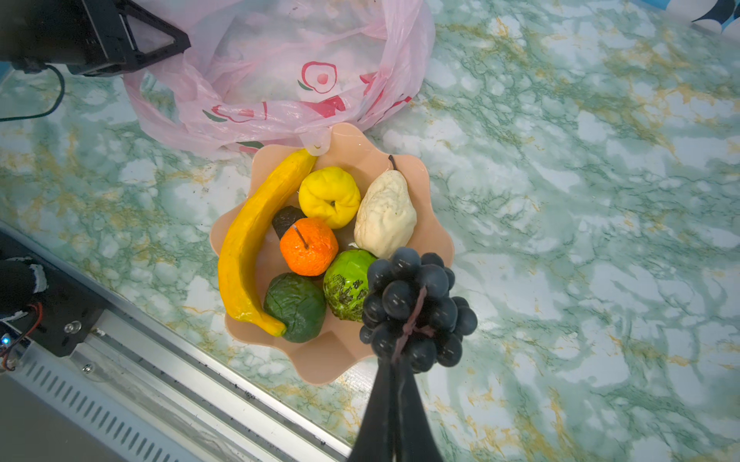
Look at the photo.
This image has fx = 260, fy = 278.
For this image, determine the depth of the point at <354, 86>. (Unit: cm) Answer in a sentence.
The estimated depth of the point at <354, 86> from the camera is 37.9 cm.

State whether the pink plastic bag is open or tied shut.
Open

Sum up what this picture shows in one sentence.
A gripper holds a bunch of dark grapes over a scalloped peach-coloured dish of fruit, including a banana, with a pink plastic bag nearby.

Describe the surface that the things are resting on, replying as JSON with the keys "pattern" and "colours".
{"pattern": "marbled", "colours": ["green", "white", "yellowish"]}

